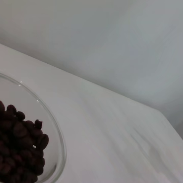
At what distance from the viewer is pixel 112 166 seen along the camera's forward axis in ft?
1.195

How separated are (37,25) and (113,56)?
20.3 cm

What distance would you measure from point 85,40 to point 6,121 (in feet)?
1.053

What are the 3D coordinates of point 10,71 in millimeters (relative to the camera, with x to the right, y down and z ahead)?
(-117, -29, 334)

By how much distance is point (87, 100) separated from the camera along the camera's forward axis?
462 millimetres

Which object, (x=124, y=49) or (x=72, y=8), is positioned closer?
(x=72, y=8)

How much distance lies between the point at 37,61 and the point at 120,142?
216 mm

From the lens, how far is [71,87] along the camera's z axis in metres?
0.447

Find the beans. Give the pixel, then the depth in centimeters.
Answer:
[2, 141], 14.4 centimeters

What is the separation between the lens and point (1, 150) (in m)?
0.137

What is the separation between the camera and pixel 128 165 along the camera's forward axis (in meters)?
0.405

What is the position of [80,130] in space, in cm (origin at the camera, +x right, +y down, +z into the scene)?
(-1.8, 6.2, 36.6)

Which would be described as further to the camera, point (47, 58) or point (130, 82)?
point (130, 82)

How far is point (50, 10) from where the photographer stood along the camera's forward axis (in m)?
0.366

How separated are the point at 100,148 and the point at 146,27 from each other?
27.8 cm

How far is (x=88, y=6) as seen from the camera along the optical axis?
1.288ft

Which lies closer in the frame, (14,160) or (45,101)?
(14,160)

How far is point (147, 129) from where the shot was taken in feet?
2.001
